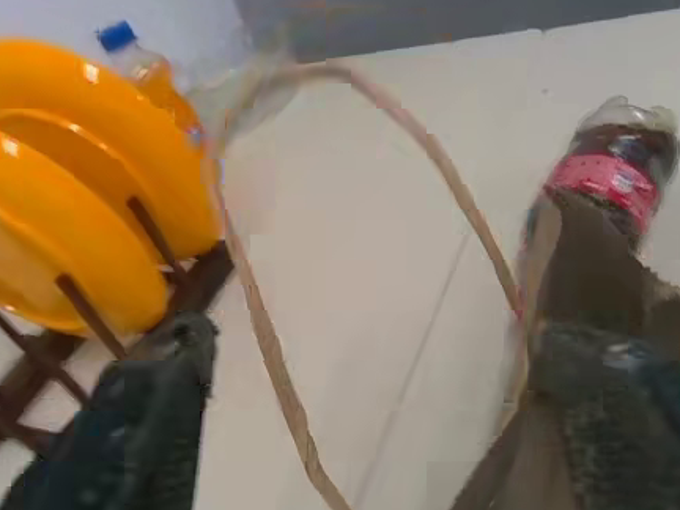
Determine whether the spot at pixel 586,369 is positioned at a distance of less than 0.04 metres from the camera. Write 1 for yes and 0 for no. 0
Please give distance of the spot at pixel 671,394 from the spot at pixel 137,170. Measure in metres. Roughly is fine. 0.34
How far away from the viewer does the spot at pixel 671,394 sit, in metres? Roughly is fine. 0.07
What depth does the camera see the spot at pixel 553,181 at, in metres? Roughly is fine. 0.32
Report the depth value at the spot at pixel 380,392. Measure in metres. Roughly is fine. 0.33
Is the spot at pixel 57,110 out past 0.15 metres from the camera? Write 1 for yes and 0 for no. 1
